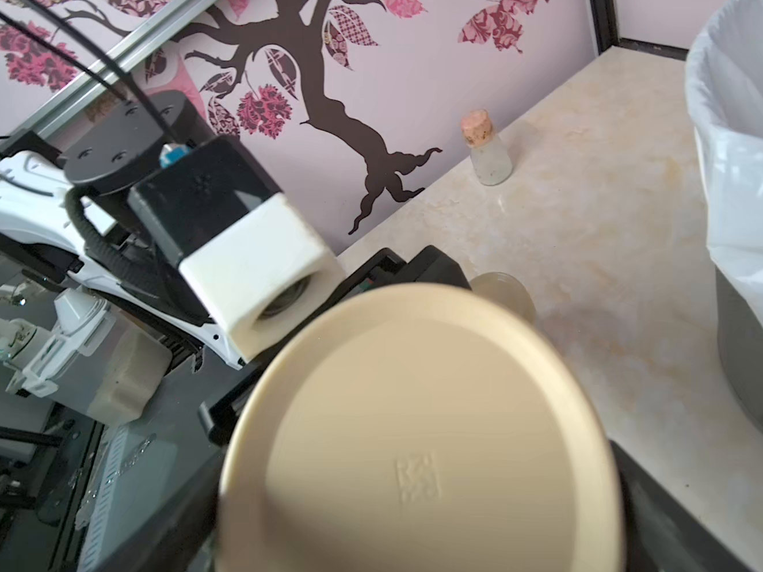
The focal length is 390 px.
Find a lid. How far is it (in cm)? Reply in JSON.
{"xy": [419, 477], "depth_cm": 7.3}
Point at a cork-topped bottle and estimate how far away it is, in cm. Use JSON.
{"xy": [492, 165], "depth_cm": 65.6}
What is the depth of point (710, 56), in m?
0.212
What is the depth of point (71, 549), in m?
0.625
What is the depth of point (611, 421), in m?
0.381
